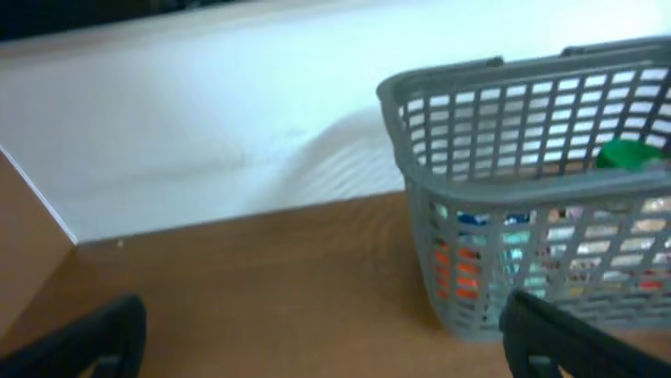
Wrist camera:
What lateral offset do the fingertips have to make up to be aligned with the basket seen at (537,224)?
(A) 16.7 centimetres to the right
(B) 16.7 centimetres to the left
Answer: (A)
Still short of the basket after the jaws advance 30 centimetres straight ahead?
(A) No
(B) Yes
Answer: (A)
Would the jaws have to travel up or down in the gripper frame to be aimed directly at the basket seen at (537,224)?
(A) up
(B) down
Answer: (B)
